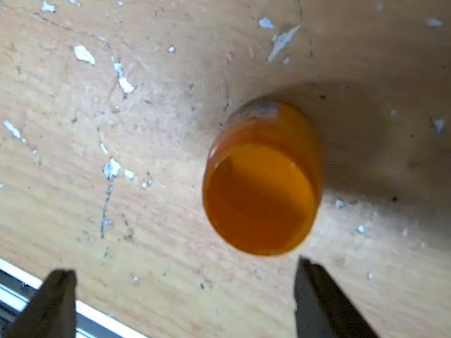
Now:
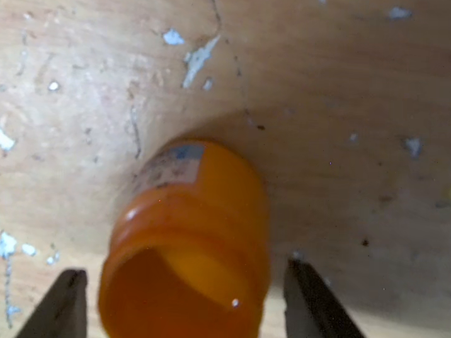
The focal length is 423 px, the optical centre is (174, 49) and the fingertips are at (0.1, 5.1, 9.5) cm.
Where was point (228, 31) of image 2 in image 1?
[307, 23]
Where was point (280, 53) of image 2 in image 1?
[344, 43]
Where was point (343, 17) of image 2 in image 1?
[394, 21]
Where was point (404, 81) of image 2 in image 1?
[435, 74]
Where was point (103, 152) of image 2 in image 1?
[200, 103]
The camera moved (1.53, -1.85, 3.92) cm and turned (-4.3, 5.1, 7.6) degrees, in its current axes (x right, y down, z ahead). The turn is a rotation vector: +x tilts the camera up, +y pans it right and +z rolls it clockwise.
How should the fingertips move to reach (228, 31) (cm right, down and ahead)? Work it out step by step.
Match in image 1: (307, 23)
Lens distortion: small
Without the rotation = (307, 23) rotated by (4.3, -5.1, -7.6) degrees = (261, -23)
Shift in y = -23 − 31 = -54 px
Pixels from centre = -23 − 49 = -72 px
Depth = (focal length × move down − pixels from centre × move ahead) ÷ shift = (423 × (-1.85) − (-72) × 3.92) ÷ (-54) = (-782.55 − (-282.24)) ÷ (-54) = -500.31 ÷ (-54) = 9.3 cm
Right of the camera = (x − centre x) × depth ÷ focal length = (228 − 174) × 9.3 ÷ 423 = 1.2 cm
Down from the camera = (y − centre y) × depth ÷ focal length = (31 − 49) × 9.3 ÷ 423 = -0.4 cm
Offset = (right, down, depth) − fingertips = (1.2, -0.4, 9.3) − (0.1, 5.1, 9.5) = (1.1, -5.5, -0.2) cm
Between the fingers? no
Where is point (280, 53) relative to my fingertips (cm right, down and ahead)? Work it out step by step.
Match in image 1: (344, 43)
Lens distortion: small
Without the rotation = (344, 43) rotated by (4.3, -5.1, -7.6) degrees = (298, -8)
Shift in y = -8 − 53 = -61 px
Pixels from centre = -8 − 49 = -57 px
Depth = (focal length × move down − pixels from centre × move ahead) ÷ shift = (423 × (-1.85) − (-57) × 3.92) ÷ (-61) = (-782.55 − (-223.44)) ÷ (-61) = -559.11 ÷ (-61) = 9.2 cm
Right of the camera = (x − centre x) × depth ÷ focal length = (280 − 174) × 9.2 ÷ 423 = 2.3 cm
Down from the camera = (y − centre y) × depth ÷ focal length = (53 − 49) × 9.2 ÷ 423 = 0.1 cm
Offset = (right, down, depth) − fingertips = (2.3, 0.1, 9.2) − (0.1, 5.1, 9.5) = (2.2, -5.0, -0.3) cm
Between the fingers? no
